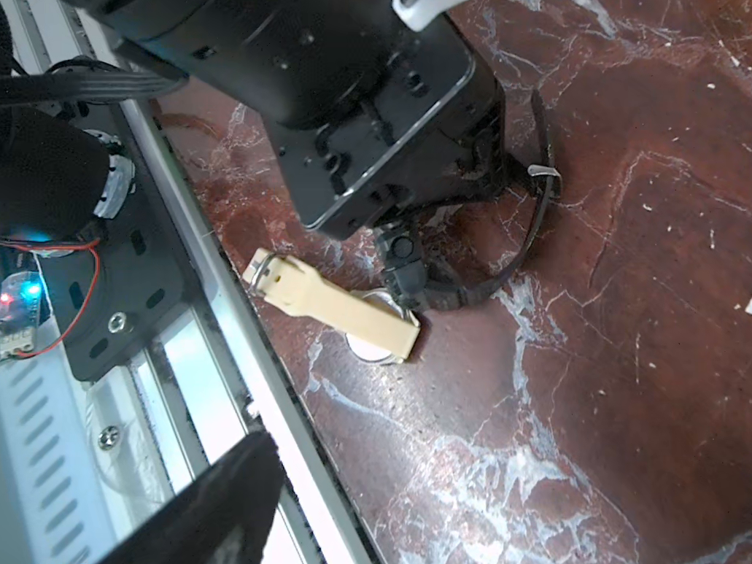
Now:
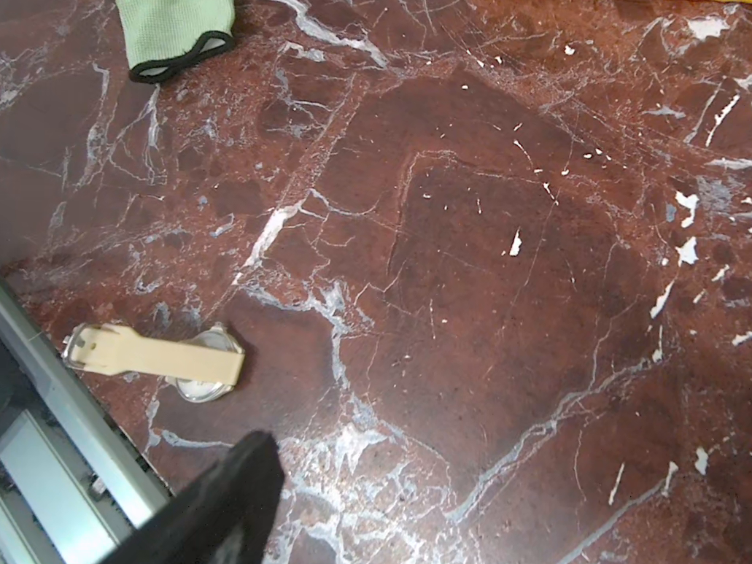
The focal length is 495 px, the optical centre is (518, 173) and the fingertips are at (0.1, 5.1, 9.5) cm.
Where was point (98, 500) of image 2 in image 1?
[250, 423]
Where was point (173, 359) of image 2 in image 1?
[350, 314]
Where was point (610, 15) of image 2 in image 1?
out of view
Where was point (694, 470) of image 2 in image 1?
out of view
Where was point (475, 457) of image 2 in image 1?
[673, 541]
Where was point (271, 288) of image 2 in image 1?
[453, 260]
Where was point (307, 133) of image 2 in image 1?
[512, 92]
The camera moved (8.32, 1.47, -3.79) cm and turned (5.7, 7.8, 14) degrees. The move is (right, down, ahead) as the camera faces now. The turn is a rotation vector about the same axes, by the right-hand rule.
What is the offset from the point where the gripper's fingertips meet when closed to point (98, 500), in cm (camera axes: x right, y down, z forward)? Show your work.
Match in image 1: (250, 423)
Lens distortion: small
Corrected for the turn = (250, 423) rotated by (-5.7, -7.8, -14) degrees = (222, 590)
Disparity in x = 222 - 98 = 124 px
Pixels from centre = 222 - 518 = -296 px
Depth = (focal length * move right - pixels from centre * move ahead) / disparity = (495 * 8.32 - (-296) * (-3.79)) / 124 = (4118.4 - 1121.84) / 124 = 2996.56 / 124 = 24.2 cm
Right of the camera: about -20.6 cm
Down from the camera: about 14.9 cm
From the fingertips = (right, down, depth) - fingertips = (-20.6, 14.9, 24.2) - (0.1, 5.1, 9.5) = (-20.7, 9.8, 14.7) cm
Between the fingers? no
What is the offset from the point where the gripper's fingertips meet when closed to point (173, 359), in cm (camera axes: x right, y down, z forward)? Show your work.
Match in image 1: (350, 314)
Lens distortion: small
Corrected for the turn = (350, 314) rotated by (-5.7, -7.8, -14) degrees = (313, 427)
Disparity in x = 313 - 173 = 140 px
Pixels from centre = 313 - 518 = -205 px
Depth = (focal length * move right - pixels from centre * move ahead) / disparity = (495 * 8.32 - (-205) * (-3.79)) / 140 = (4118.4 - 776.95) / 140 = 3341.45 / 140 = 23.9 cm
Right of the camera: about -16.7 cm
Down from the camera: about 8.4 cm
From the fingertips = (right, down, depth) - fingertips = (-16.7, 8.4, 23.9) - (0.1, 5.1, 9.5) = (-16.8, 3.3, 14.4) cm
Between the fingers? no
